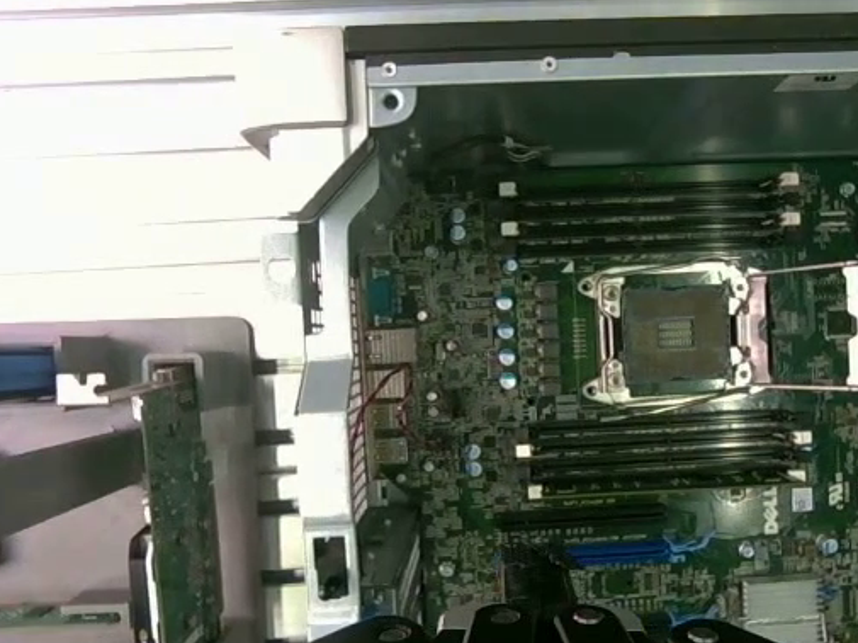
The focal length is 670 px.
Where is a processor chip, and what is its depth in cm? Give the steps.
Position in the image: (677, 327)
Opposite edges: (622, 336), (729, 336)
Span in the image = 729 - 622 = 107 px
Real span ≈ 5.8 cm
Depth = focal length × real span / span in the image = 670 × 5.8 / 107 = 36.3 cm
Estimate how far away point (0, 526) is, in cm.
25.0
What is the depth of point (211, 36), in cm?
36.7
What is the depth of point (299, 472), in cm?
20.8
